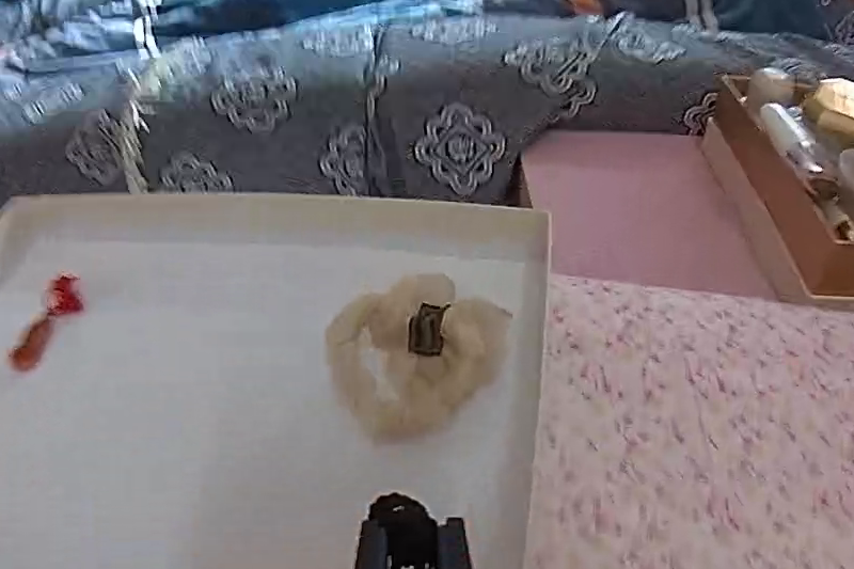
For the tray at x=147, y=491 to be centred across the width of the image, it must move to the right.
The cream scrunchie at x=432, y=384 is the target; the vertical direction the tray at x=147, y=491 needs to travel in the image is up.
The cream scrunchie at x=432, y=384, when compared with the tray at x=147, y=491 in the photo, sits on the right.
